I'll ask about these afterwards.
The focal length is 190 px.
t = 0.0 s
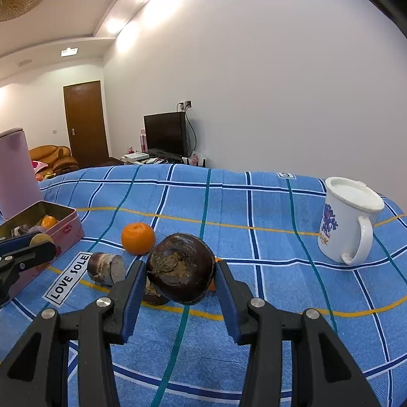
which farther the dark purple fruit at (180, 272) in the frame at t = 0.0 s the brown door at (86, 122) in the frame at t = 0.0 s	The brown door.
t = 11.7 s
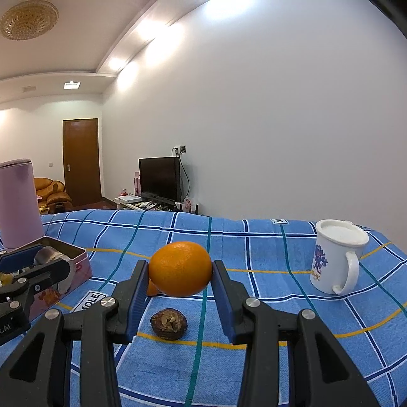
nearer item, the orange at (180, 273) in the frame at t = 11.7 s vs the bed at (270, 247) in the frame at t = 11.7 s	The orange.
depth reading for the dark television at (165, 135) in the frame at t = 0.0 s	1.90 m.
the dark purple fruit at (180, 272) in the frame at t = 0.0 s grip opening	0.04 m.
